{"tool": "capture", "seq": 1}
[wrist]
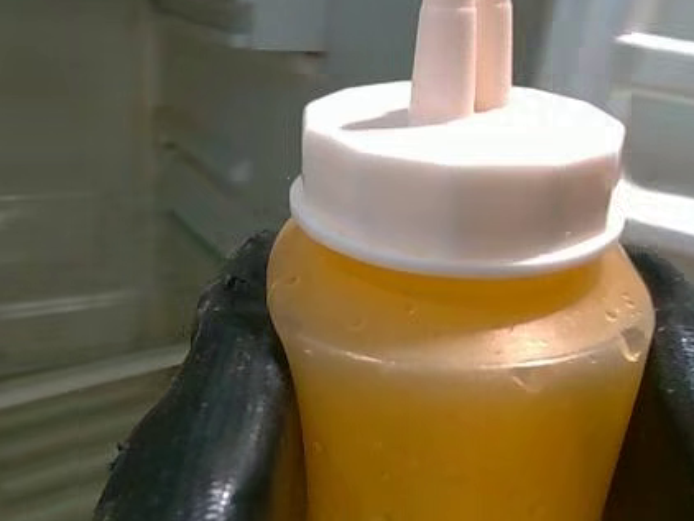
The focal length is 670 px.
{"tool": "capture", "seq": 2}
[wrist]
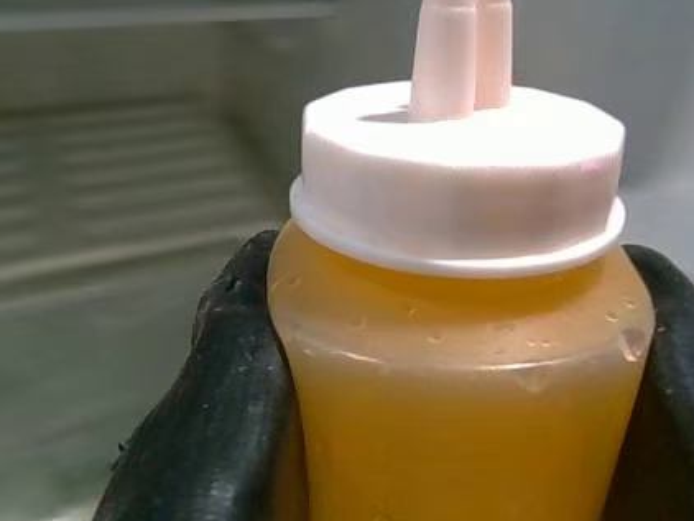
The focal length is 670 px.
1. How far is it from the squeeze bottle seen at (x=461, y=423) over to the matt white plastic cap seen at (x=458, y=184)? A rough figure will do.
2 cm
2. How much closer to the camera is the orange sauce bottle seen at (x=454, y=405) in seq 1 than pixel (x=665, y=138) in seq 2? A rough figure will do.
21 cm
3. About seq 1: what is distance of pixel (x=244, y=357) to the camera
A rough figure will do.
6 cm
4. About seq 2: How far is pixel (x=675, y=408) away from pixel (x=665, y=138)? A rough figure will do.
25 cm
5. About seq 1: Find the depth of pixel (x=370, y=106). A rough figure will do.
7 cm
